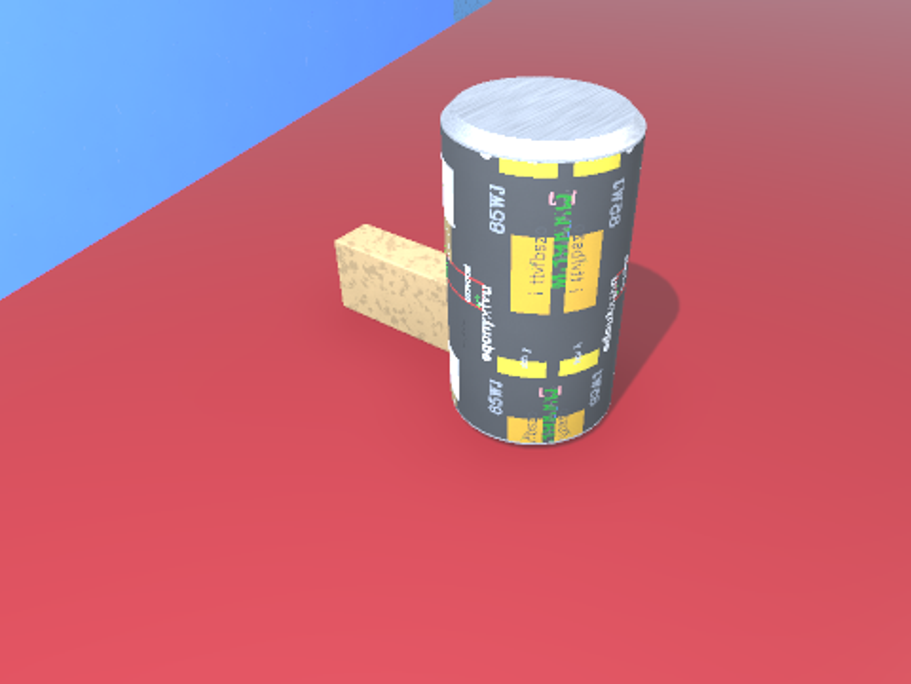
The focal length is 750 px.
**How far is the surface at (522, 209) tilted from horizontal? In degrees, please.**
roughly 90°

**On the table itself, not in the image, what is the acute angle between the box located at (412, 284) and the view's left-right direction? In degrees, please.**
roughly 37°

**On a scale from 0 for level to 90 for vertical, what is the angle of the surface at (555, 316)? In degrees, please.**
roughly 90°

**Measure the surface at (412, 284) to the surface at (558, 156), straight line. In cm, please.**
roughly 13 centimetres

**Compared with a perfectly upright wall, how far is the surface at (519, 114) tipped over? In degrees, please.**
roughly 90°

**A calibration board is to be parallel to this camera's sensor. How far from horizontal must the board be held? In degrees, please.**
roughly 53°

